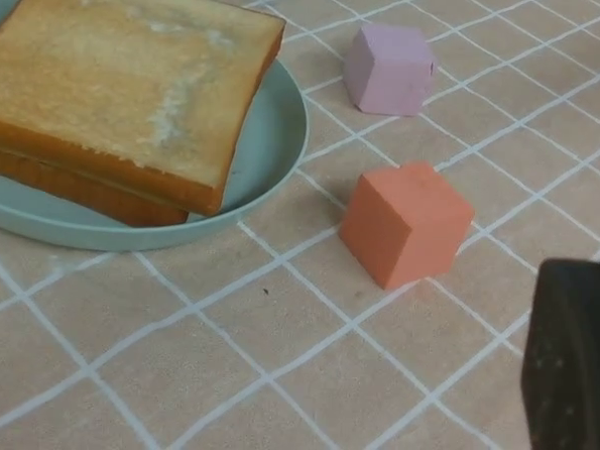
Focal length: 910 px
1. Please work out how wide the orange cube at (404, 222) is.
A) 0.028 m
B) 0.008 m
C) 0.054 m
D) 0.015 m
C
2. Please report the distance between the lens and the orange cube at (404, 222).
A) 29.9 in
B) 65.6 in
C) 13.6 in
C
